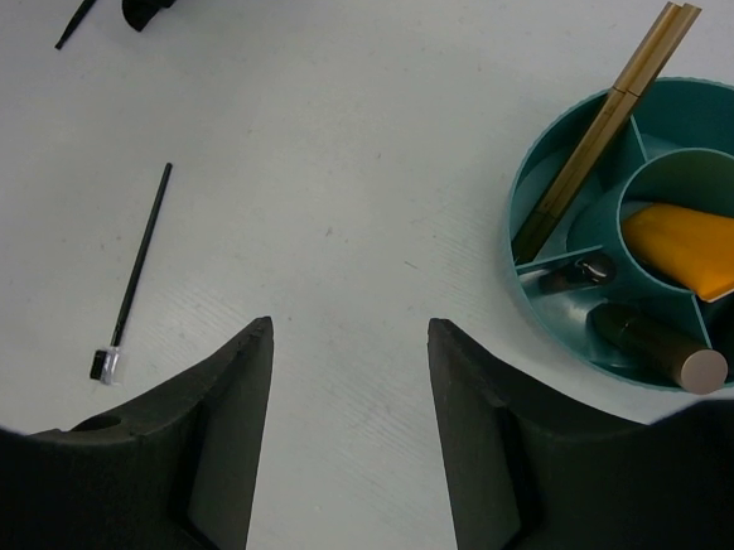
Prompt: To put the orange wedge at the image centre by sliding the object itself, should it move right or left?
A. right
B. left
Response: B

Prompt: In pixel coordinates with the origin at the top-left and y increasing downward, which has the larger y value: the beige tube or the orange wedge?
A. the beige tube
B. the orange wedge
Response: A

Prompt: Tearing strips off a print of this image starting at its top, which of the beige tube or the orange wedge is torn away first?
A. the beige tube
B. the orange wedge
Response: B

Prompt: A puck slides from the orange wedge horizontally toward the right border of the image. Will it go over the image's central vertical line?
A. no
B. yes
Response: A

